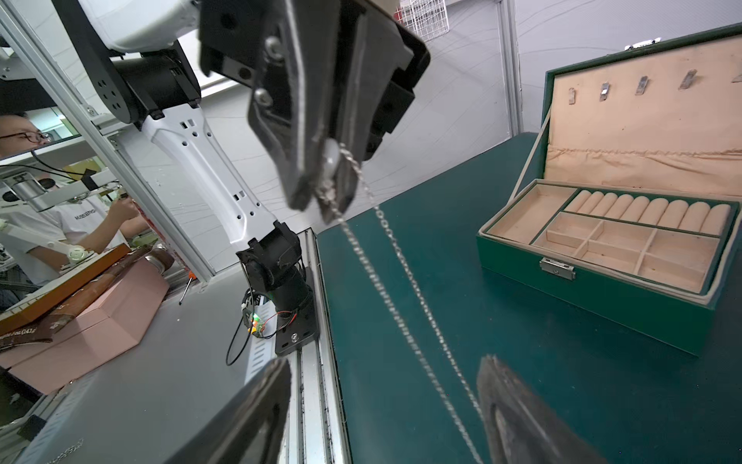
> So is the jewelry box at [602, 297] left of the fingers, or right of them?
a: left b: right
b
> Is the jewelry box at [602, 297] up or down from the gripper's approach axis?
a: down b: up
a
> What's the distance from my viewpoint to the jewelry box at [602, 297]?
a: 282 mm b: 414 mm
a
